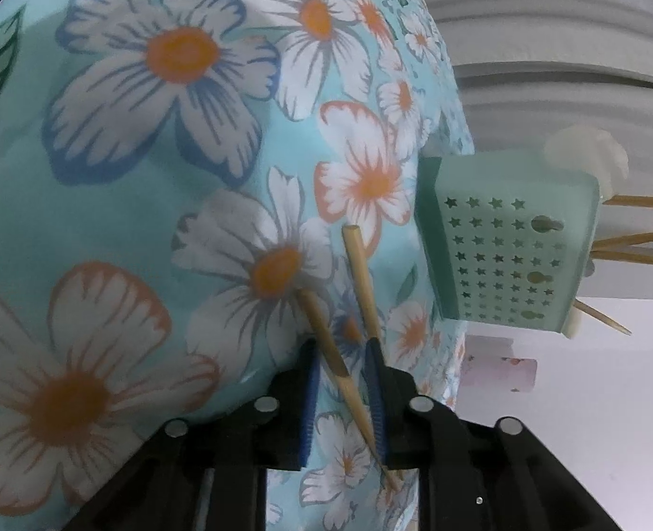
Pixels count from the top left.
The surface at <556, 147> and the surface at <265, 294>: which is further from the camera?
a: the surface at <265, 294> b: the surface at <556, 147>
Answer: b: the surface at <556, 147>
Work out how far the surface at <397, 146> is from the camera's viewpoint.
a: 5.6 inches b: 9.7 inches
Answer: a: 5.6 inches
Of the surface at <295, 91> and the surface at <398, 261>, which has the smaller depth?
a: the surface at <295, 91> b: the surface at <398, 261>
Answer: a: the surface at <295, 91>
